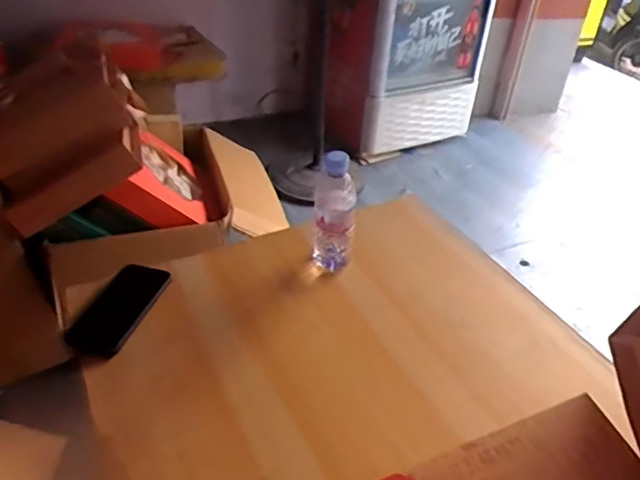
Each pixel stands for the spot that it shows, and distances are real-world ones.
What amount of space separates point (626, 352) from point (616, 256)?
1940 mm

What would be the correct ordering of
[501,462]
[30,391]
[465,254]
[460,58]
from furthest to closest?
[460,58] → [30,391] → [465,254] → [501,462]

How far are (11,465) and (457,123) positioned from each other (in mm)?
2305

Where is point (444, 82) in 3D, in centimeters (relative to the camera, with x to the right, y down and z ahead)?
(59.0, -74.7, 266.9)

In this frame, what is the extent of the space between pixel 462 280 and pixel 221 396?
411 millimetres

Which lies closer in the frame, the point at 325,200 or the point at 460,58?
the point at 325,200

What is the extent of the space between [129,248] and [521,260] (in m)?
1.402

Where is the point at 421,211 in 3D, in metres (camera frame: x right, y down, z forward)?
(0.178, -0.050, 1.002)

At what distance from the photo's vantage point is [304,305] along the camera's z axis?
833 mm

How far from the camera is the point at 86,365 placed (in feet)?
2.331

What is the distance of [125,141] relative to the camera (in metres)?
1.330

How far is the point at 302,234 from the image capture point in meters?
0.897

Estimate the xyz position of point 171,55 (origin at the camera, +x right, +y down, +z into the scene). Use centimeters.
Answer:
(-58.5, -72.9, 225.4)

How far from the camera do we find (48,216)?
1314 millimetres

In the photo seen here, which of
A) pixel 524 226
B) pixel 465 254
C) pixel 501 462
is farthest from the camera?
pixel 524 226

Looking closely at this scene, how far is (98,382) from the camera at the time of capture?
691mm

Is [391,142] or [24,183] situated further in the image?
[391,142]

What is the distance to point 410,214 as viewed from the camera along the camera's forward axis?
1000 millimetres

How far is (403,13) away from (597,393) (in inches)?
78.26

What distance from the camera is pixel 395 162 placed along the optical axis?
8.947 feet

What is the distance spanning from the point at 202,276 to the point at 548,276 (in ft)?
5.372

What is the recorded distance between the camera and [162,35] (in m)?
2.199
